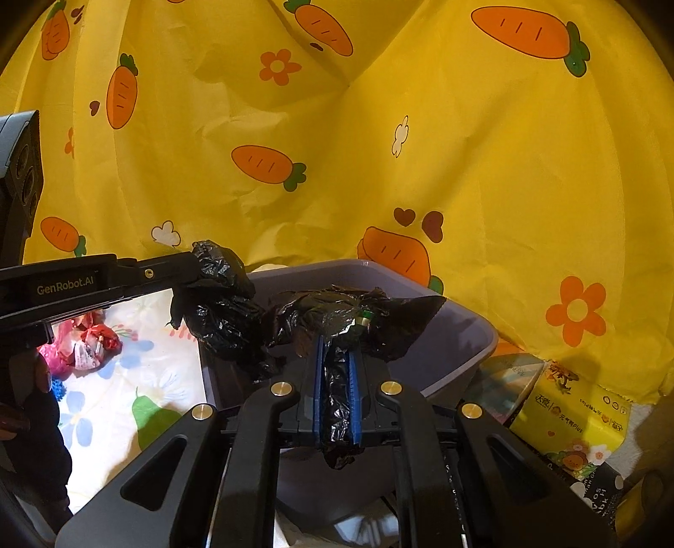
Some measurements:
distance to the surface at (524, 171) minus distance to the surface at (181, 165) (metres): -0.210
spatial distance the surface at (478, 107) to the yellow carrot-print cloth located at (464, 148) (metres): 0.061
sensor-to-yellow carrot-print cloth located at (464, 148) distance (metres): 0.281
